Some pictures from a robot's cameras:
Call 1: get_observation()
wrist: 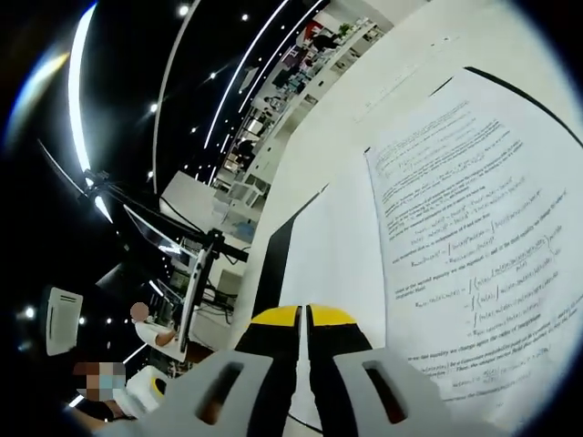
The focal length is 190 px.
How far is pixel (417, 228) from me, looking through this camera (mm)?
119
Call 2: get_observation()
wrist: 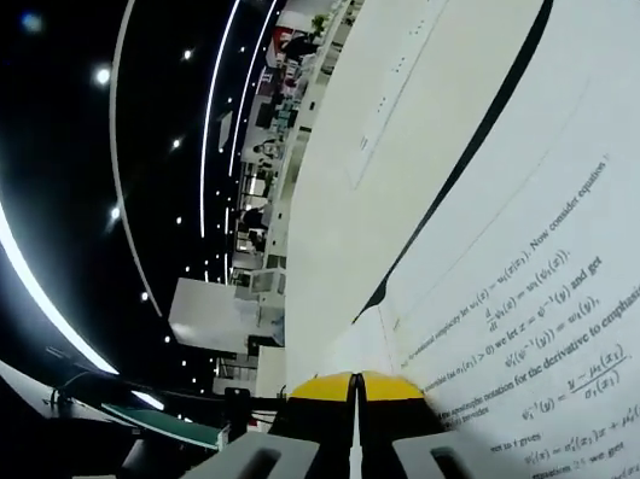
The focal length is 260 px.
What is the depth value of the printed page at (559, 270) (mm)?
40
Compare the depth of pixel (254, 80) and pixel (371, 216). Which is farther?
pixel (254, 80)
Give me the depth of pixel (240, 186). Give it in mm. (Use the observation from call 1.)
3034
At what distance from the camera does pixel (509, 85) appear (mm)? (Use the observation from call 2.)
64
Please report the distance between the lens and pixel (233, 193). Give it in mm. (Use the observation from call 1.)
3192
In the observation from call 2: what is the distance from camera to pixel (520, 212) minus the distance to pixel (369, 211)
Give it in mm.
-136
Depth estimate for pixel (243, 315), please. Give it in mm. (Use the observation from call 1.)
376
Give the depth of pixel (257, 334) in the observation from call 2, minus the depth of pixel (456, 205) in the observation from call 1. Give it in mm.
3778
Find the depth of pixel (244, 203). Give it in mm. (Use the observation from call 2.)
5395
